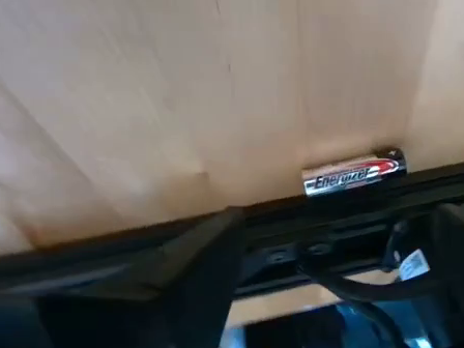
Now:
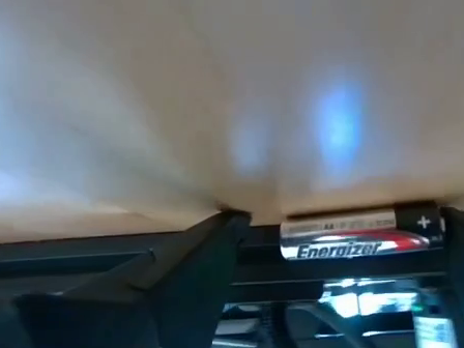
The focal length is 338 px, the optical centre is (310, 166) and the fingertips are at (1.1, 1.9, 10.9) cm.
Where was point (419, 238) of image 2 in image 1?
[392, 162]
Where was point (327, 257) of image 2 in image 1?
[336, 187]
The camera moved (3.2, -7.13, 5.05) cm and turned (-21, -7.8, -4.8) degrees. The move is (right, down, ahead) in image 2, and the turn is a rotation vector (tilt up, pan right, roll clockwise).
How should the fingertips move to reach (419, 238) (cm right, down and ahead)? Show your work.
Same point in image 1: (392, 162)
Lens distortion: small
Corrected for the turn = (392, 162) rotated by (21, 7.8, 4.8) degrees = (457, 38)
Parallax in y = 38 - 238 = -200 px
Pixels from centre = 38 - 166 = -128 px
Depth = (focal length · move down - pixels from centre · move ahead) / parallax = (338 · (-7.13) - (-128) · 5.05) / (-200) = (-2409.94 - (-646.4)) / (-200) = -1763.54 / (-200) = 8.8 cm
Right of the camera = (x - centre x) · depth / focal length = (419 - 310) · 8.8 / 338 = 2.8 cm
Down from the camera = (y - centre y) · depth / focal length = (238 - 166) · 8.8 / 338 = 1.9 cm
From the fingertips = (right, down, depth) - fingertips = (2.8, 1.9, 8.8) - (1.1, 1.9, 10.9) = (1.7, 0.0, -2.1) cm
Between the fingers? yes
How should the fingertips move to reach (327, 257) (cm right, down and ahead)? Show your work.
Same point in image 1: (336, 187)
Lens distortion: small
Corrected for the turn = (336, 187) rotated by (21, 7.8, 4.8) degrees = (389, 63)
Parallax in y = 63 - 257 = -194 px
Pixels from centre = 63 - 166 = -103 px
Depth = (focal length · move down - pixels from centre · move ahead) / parallax = (338 · (-7.13) - (-103) · 5.05) / (-194) = (-2409.94 - (-520.15)) / (-194) = -1889.79 / (-194) = 9.7 cm
Right of the camera = (x - centre x) · depth / focal length = (327 - 310) · 9.7 / 338 = 0.5 cm
Down from the camera = (y - centre y) · depth / focal length = (257 - 166) · 9.7 / 338 = 2.6 cm
From the fingertips = (right, down, depth) - fingertips = (0.5, 2.6, 9.7) - (1.1, 1.9, 10.9) = (-0.6, 0.7, -1.2) cm
Between the fingers? yes
